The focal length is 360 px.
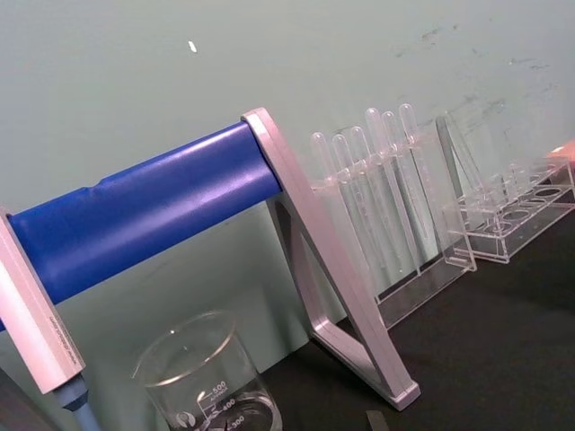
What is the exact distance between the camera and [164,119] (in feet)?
1.424

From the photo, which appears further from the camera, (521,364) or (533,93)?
(533,93)

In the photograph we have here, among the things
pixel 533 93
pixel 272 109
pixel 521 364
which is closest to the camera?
pixel 521 364

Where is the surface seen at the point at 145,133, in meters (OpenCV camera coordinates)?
(-0.174, -0.093, 0.427)

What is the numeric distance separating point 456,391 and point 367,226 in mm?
242

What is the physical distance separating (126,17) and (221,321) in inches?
14.39

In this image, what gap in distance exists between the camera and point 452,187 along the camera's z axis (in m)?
0.566

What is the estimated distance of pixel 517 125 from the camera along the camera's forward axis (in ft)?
2.170

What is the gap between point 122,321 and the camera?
0.423 meters

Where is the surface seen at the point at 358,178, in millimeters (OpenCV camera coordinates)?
(101, -46, 512)

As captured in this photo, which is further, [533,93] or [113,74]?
[533,93]

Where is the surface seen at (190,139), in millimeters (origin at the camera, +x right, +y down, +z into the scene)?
(-124, -89, 444)

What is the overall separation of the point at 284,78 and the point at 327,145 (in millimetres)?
110

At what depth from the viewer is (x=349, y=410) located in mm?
368

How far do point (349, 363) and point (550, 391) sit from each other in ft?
0.609

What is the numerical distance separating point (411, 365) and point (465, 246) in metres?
0.232

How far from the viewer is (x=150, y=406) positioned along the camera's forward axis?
0.436 m

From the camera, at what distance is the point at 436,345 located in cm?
39.9

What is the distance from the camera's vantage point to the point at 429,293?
1.622ft

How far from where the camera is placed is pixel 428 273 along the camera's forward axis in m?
0.529

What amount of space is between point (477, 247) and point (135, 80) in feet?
1.745

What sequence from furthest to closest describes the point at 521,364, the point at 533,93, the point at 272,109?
the point at 533,93 > the point at 272,109 > the point at 521,364

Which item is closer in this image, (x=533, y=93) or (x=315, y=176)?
(x=315, y=176)
